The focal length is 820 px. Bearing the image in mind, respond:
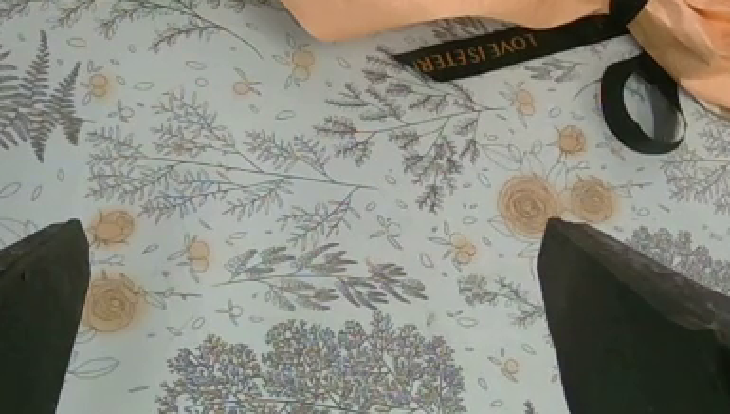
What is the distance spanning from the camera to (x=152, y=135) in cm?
43.2

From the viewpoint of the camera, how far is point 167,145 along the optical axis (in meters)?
0.433

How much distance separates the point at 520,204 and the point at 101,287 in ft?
0.775

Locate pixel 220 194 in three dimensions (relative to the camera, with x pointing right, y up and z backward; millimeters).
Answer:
(-77, 7, -432)

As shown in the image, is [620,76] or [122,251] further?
[620,76]

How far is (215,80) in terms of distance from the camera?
0.453 m

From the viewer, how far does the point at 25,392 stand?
0.119 meters

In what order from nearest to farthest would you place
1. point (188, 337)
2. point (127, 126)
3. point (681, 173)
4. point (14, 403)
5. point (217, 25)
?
point (14, 403), point (188, 337), point (127, 126), point (217, 25), point (681, 173)

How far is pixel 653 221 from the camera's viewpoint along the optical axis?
1.632ft

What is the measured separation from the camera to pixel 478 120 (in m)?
0.489

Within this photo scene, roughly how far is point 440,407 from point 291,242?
113mm

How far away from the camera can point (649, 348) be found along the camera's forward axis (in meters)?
0.102

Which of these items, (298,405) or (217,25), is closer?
(298,405)

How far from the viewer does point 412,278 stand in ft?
1.460

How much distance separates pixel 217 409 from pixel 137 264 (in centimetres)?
8.1

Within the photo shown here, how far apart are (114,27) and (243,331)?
185 mm

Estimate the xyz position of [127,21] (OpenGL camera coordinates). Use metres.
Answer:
(-0.136, 0.105, -0.451)

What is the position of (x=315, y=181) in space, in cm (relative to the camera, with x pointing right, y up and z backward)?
(-2.8, 1.5, -44.9)

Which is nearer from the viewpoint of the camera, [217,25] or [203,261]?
[203,261]

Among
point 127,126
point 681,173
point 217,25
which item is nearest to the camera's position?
point 127,126

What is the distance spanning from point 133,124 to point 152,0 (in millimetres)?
80

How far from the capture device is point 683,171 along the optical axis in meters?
0.516

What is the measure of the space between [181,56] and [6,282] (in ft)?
1.180
